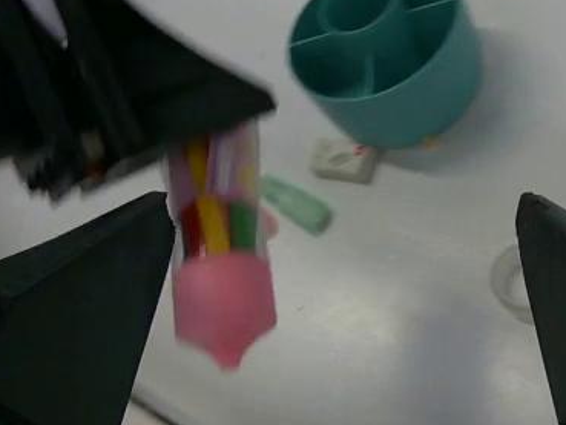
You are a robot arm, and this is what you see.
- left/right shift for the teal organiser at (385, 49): right: 0.019 m
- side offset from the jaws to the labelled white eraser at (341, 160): left: 0.017 m
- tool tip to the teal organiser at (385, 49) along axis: 0.264 m
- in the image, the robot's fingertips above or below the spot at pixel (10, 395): above
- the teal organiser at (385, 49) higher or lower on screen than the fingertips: higher
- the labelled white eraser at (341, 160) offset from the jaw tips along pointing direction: 0.230 m
